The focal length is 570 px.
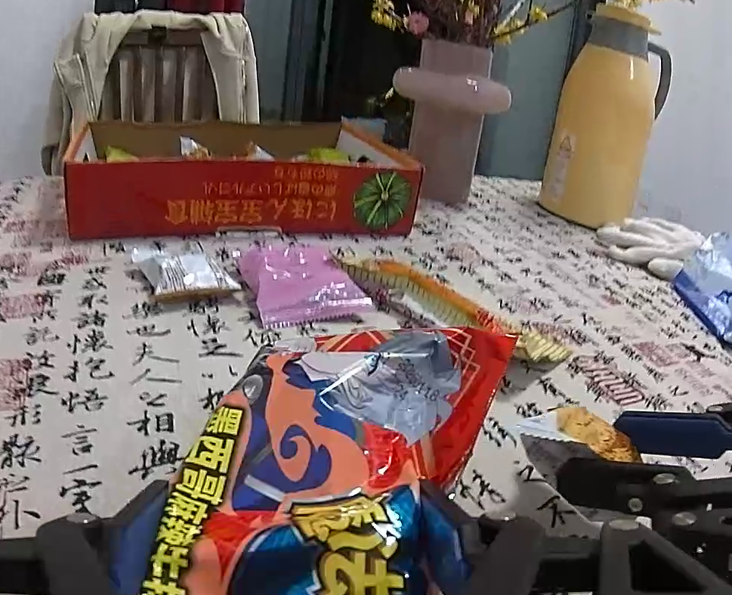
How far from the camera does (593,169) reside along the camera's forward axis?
0.687 m

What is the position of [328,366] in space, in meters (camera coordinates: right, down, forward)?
(-0.011, 0.020, 0.162)

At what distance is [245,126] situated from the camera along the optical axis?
0.644 m

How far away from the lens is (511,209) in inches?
28.15

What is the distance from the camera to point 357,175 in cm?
49.6

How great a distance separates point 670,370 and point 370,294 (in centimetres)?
24.0

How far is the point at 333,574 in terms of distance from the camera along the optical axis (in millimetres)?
112

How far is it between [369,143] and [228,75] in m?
0.813

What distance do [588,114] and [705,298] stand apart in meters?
0.288

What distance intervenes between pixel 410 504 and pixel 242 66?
134.0cm

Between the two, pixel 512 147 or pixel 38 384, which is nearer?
pixel 38 384

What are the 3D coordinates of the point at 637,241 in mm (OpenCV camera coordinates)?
(328, -72, 622)

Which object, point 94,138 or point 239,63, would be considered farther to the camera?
point 239,63

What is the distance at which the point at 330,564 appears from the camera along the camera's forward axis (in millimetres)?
114

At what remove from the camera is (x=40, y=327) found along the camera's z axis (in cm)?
30.3

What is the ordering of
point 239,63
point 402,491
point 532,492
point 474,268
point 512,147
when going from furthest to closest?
point 512,147
point 239,63
point 474,268
point 532,492
point 402,491

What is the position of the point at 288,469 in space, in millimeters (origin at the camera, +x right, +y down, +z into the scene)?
(-18, 42, 133)

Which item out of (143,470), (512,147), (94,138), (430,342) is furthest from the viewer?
(512,147)

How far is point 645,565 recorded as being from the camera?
8.1 cm

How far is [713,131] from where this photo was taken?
234.1cm

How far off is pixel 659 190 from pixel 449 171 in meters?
2.496

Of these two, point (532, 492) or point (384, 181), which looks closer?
point (532, 492)

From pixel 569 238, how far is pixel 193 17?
1.048 meters
